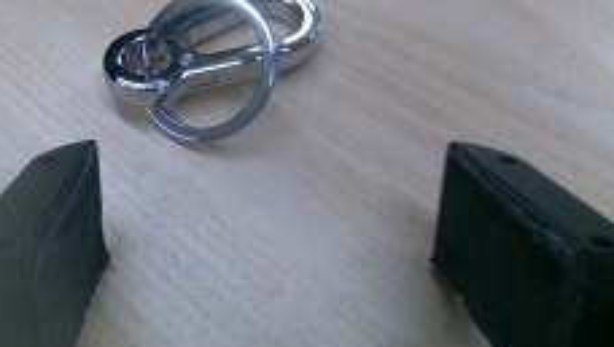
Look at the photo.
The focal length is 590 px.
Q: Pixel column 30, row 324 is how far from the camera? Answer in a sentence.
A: I'd estimate 0.063 meters.
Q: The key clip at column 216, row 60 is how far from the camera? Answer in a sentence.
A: I'd estimate 0.124 meters.
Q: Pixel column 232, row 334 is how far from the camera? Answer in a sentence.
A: I'd estimate 0.103 meters.
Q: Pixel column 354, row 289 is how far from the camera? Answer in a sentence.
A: I'd estimate 0.110 meters.
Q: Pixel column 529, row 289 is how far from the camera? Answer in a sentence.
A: I'd estimate 0.076 meters.
